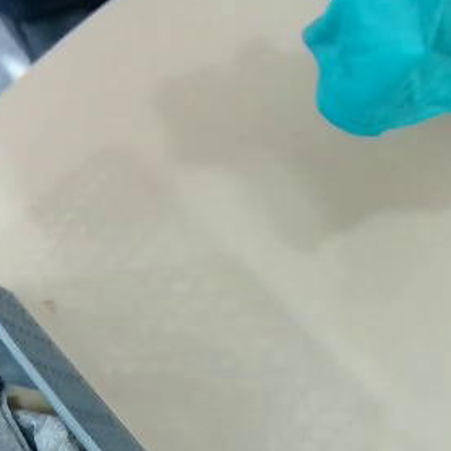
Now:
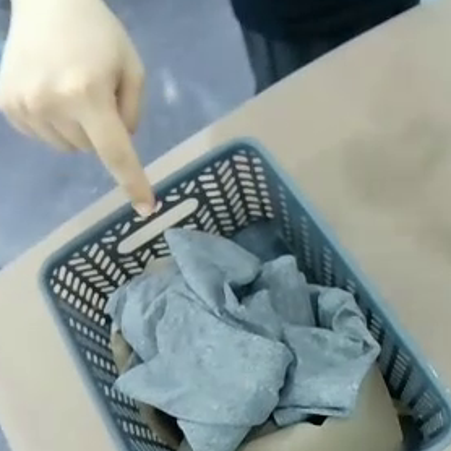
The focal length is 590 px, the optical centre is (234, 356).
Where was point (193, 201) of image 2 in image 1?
out of view
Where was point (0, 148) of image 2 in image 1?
out of view
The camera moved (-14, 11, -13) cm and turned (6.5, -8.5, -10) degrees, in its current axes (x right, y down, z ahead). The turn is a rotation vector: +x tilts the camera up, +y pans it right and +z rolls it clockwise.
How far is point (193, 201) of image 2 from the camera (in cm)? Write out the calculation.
Match in image 1: out of view, so can't triangulate
Depth ≈ 51.3 cm
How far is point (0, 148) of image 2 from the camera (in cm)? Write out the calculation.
Match in image 1: out of view, so can't triangulate
Depth ≈ 182.3 cm
